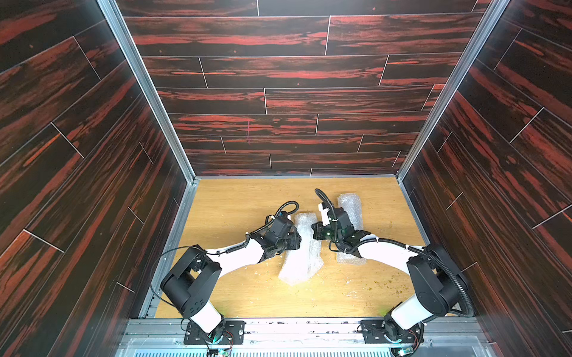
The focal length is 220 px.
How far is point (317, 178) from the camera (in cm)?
123.2
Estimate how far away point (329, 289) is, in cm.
84.4
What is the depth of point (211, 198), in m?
1.13
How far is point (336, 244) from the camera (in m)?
0.71
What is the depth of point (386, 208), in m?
1.09
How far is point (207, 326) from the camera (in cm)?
60.6
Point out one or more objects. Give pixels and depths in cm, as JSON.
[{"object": "metal front rail", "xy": [264, 337], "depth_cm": 74.3}]
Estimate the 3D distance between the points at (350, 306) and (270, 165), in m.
0.77
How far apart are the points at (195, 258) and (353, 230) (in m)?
0.49
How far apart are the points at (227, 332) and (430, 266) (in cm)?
65.8
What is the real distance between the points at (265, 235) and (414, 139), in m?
0.90
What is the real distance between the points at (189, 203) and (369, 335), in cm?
97.9
